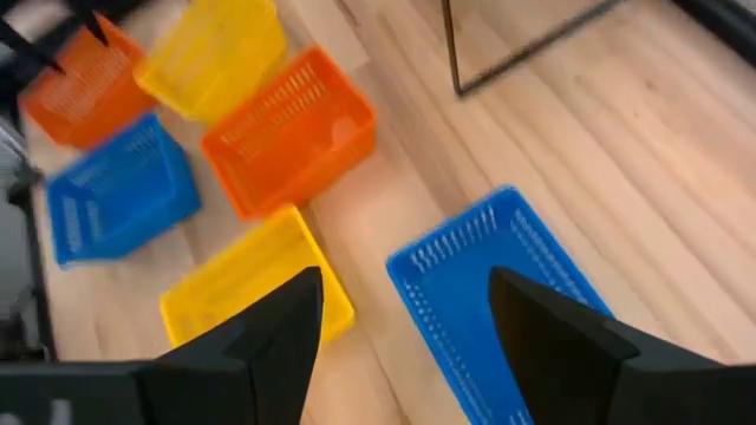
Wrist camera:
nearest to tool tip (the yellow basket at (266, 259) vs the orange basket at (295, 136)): the yellow basket
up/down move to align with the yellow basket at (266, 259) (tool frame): 112 mm down
